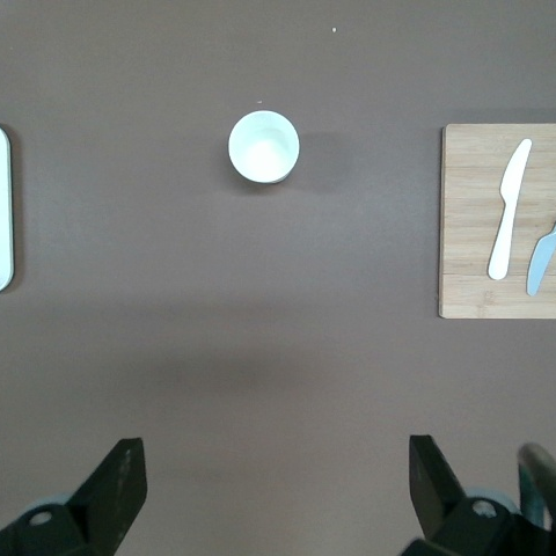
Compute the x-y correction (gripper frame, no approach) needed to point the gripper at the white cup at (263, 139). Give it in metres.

Left 0.036 metres and up 0.181 metres.

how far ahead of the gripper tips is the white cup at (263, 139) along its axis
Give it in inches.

15.2 inches.

